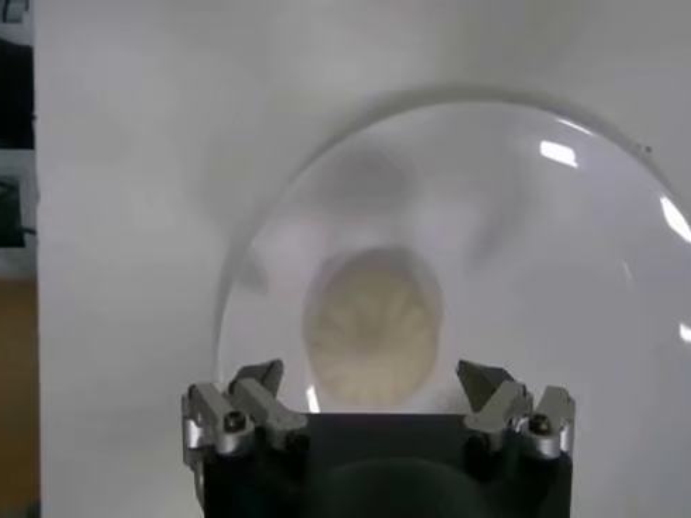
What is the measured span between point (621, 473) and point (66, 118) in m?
0.419

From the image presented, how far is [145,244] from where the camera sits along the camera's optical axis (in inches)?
11.34

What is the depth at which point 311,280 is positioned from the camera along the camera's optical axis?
283 mm

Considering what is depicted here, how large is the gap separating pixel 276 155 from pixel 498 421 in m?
0.207

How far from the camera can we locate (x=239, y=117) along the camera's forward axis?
29.2cm

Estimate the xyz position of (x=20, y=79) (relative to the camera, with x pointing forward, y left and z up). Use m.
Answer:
(0.730, 0.516, 0.284)

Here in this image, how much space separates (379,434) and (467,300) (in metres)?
0.158

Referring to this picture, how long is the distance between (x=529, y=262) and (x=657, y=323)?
0.089 meters

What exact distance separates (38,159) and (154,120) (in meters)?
0.076

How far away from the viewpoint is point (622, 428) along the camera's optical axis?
29.0 centimetres

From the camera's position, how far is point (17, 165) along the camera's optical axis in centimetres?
77.2

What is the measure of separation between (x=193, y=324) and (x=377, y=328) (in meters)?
0.115

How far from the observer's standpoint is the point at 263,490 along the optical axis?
125 millimetres

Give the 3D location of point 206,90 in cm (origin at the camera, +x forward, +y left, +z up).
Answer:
(29.3, 8.8, 10.7)

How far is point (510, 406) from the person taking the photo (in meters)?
0.165

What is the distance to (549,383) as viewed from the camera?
0.292 m

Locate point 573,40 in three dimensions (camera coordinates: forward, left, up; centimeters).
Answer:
(30.0, -15.0, 14.4)

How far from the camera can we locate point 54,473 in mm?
281
